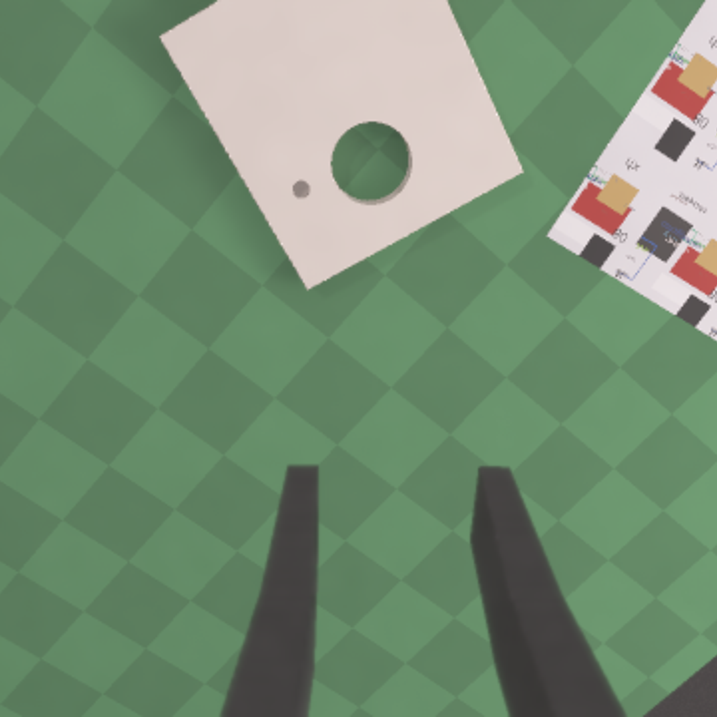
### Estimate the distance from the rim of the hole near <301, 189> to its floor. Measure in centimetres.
0.6 cm.

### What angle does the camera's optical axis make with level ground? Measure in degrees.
69°.

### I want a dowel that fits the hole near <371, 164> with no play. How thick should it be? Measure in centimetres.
3.6 cm.

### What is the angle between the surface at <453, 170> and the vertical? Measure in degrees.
90°.

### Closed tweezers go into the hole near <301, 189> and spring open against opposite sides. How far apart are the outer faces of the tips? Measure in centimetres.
0.8 cm.

